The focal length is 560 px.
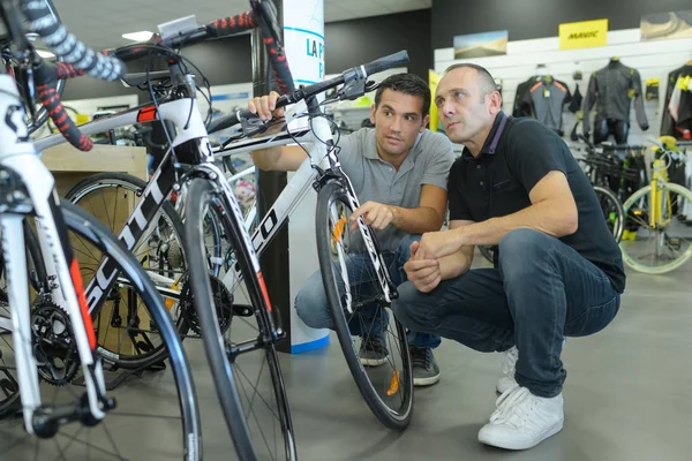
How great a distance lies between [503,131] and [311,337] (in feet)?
4.06

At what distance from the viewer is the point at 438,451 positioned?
1.50 meters

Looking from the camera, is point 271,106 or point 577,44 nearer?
point 271,106

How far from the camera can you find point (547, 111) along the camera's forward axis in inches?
262

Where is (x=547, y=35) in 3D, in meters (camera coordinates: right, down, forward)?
(2.50, -2.43, 6.92)

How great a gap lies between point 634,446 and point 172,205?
149cm

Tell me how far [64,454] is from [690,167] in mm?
5974

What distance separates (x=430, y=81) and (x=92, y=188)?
4.69 metres

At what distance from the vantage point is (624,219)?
14.6ft

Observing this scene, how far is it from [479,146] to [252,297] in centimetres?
91

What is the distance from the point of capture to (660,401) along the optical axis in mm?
1823

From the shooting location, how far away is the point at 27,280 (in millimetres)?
987

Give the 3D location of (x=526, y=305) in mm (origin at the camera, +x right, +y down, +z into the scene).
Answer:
(479, 200, 1478)

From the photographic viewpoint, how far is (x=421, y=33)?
8711 millimetres

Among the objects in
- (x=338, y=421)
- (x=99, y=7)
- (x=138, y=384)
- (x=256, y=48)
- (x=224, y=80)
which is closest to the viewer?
(x=338, y=421)

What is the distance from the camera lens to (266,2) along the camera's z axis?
1143 millimetres

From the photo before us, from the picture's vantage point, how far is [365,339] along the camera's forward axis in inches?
82.5

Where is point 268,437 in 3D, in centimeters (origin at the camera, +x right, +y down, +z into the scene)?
(-22, 59, 159)

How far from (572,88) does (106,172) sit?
6168mm

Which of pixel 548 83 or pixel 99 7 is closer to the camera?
pixel 548 83

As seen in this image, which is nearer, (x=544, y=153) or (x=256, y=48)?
(x=544, y=153)

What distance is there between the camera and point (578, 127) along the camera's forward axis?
6875mm

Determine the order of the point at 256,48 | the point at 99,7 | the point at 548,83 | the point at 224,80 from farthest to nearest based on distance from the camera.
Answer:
the point at 224,80 → the point at 99,7 → the point at 548,83 → the point at 256,48
